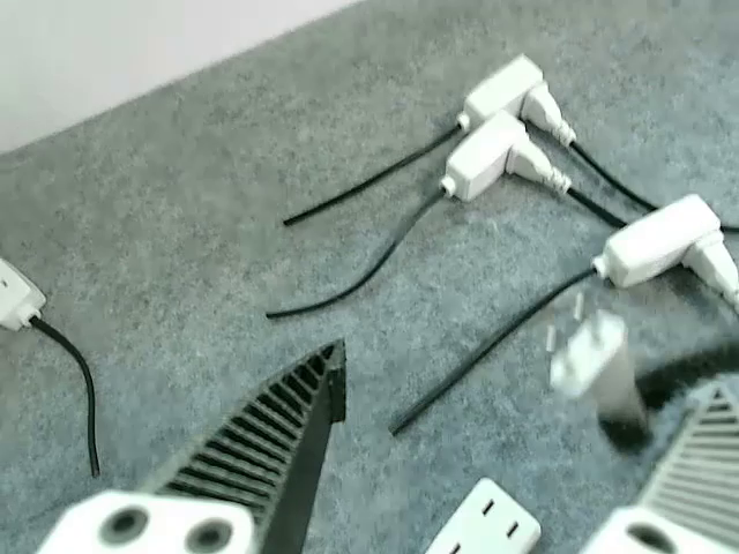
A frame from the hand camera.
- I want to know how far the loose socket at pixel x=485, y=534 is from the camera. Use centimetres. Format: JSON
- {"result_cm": 20.5}
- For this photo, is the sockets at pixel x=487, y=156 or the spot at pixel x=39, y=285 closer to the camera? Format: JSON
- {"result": "sockets at pixel x=487, y=156"}
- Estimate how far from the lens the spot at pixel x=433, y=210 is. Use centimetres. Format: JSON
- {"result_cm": 30.8}
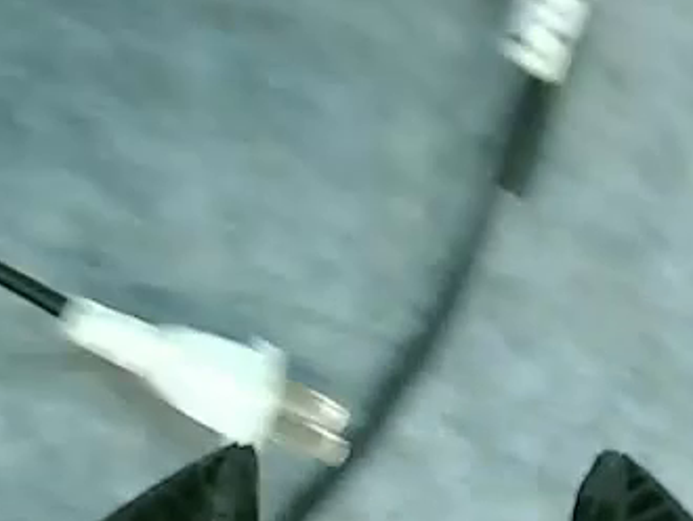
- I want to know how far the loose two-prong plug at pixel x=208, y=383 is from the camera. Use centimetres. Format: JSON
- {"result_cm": 17.0}
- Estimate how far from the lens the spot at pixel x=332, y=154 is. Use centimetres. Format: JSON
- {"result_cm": 17.8}
